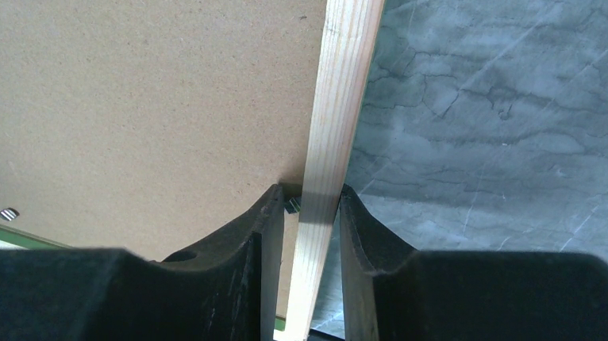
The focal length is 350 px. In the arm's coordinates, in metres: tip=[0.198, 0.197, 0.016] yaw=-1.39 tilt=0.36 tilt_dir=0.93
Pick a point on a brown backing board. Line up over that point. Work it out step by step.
Brown backing board: pixel (150, 55)
Spot straight below the gripper: (312, 192)
Gap right in the picture ≈ -0.060 m
Gap up in the picture ≈ 0.057 m
Picture right, in the arm's axes = (cos(yaw), sin(yaw)) = (cos(-1.39), sin(-1.39)) = (0.180, -0.984)
Picture up, in the arm's axes = (-sin(yaw), cos(yaw)) = (0.984, 0.180)
Move = gap right × picture right + gap up × picture up = -0.060 × (0.180, -0.984) + 0.057 × (0.984, 0.180) = (0.045, 0.069) m
Goal = tip + move = (0.198, 0.197) + (0.045, 0.069) = (0.243, 0.266) m
Length of the move = √(0.045² + 0.069²) = 0.082 m
Lined up to begin with (within 0.02 m)? 0.082 ≥ 0.02, so no
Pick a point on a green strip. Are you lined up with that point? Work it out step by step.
Green strip: pixel (9, 235)
Spot straight below the gripper: (312, 192)
Gap right in the picture ≈ -0.224 m
Gap up in the picture ≈ -0.086 m
Picture right, in the arm's axes = (cos(yaw), sin(yaw)) = (cos(-1.39), sin(-1.39)) = (0.180, -0.984)
Picture up, in the arm's axes = (-sin(yaw), cos(yaw)) = (0.984, 0.180)
Move = gap right × picture right + gap up × picture up = -0.224 × (0.180, -0.984) + (-0.086) × (0.984, 0.180) = (-0.125, 0.205) m
Goal = tip + move = (0.198, 0.197) + (-0.125, 0.205) = (0.073, 0.402) m
Length of the move = √((-0.125)² + 0.205²) = 0.240 m
Lined up (within 0.02 m)? 0.240 ≥ 0.02, so no
